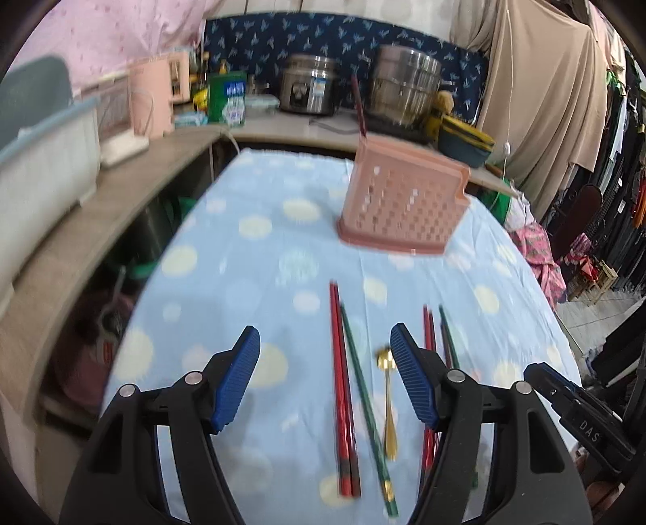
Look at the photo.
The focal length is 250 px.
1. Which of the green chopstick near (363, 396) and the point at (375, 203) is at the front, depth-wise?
The green chopstick near (363, 396)
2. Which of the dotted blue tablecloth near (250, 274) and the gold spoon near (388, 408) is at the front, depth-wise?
The gold spoon
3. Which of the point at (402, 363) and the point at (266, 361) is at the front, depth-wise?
The point at (402, 363)
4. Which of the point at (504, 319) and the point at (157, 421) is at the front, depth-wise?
The point at (157, 421)
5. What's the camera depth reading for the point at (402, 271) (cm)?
Approx. 33.6 centimetres
